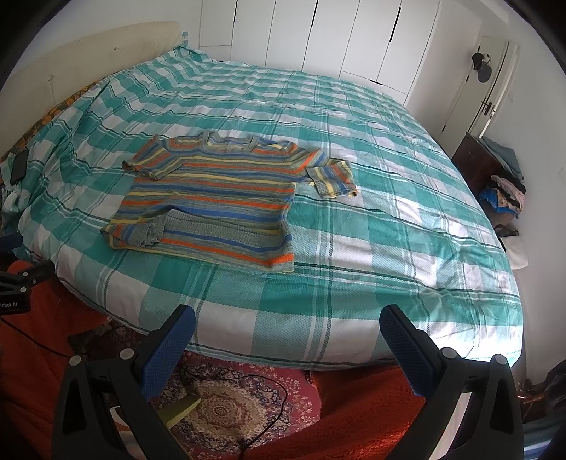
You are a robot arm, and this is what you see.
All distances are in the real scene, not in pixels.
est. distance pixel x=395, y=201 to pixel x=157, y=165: 61.2 cm
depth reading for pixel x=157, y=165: 46.7 cm
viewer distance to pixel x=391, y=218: 45.0 cm
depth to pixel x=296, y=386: 62.4 cm
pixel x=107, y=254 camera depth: 29.5 cm
